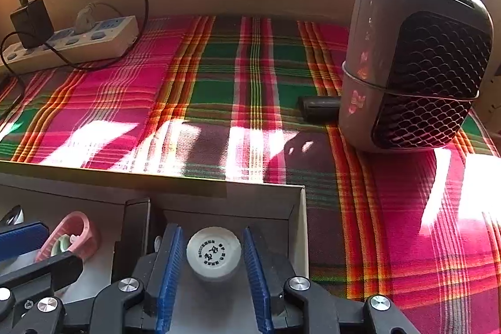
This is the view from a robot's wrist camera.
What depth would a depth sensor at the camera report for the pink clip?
13.4 cm

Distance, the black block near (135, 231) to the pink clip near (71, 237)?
4.4 cm

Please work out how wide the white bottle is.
2.6 cm

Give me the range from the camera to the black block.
12.4 cm

